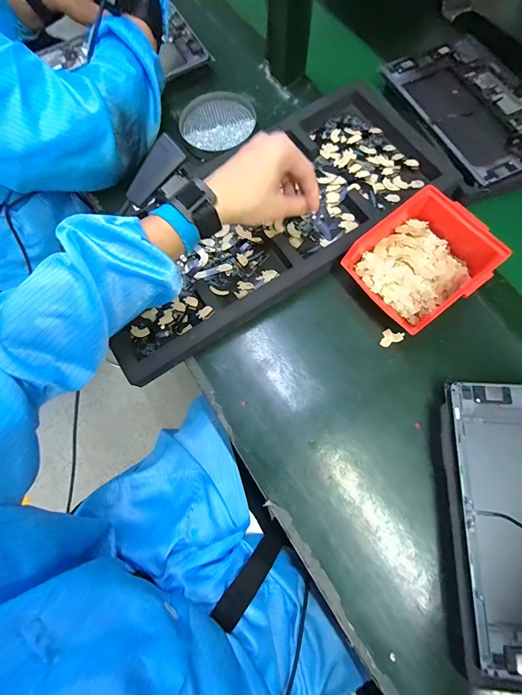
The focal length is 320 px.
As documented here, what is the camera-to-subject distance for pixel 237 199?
0.309 m

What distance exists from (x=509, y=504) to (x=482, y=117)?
1.679ft

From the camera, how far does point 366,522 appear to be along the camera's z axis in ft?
1.098

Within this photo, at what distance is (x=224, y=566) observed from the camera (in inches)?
16.06

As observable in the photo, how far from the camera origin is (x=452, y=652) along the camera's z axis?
0.291 metres

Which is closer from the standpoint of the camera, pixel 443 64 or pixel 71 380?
pixel 71 380

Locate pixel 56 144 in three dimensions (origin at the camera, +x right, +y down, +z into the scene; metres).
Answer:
(-0.241, -0.239, 0.377)

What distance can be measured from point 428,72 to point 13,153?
1.916 feet

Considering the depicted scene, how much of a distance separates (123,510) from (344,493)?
314 millimetres

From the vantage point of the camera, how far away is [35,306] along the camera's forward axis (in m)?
0.280

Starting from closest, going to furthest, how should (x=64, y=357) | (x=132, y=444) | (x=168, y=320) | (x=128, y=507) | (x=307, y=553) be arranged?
(x=64, y=357) < (x=307, y=553) < (x=168, y=320) < (x=128, y=507) < (x=132, y=444)

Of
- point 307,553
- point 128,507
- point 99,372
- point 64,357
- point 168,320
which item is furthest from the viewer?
point 99,372

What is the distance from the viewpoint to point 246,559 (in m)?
0.437

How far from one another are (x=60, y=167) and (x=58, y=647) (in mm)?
478

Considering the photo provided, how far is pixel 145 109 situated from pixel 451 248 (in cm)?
44.9

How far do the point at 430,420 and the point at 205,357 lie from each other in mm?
270

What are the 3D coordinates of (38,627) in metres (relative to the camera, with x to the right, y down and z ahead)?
(-0.134, 0.169, 0.193)

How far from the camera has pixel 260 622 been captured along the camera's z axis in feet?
1.290

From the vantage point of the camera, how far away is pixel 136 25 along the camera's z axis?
429 millimetres

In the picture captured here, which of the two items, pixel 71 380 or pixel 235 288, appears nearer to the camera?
pixel 71 380

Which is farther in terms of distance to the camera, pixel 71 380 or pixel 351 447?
pixel 351 447

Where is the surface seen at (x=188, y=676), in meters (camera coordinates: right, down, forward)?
(-0.057, 0.258, 0.252)

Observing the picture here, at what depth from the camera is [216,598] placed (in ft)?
1.254
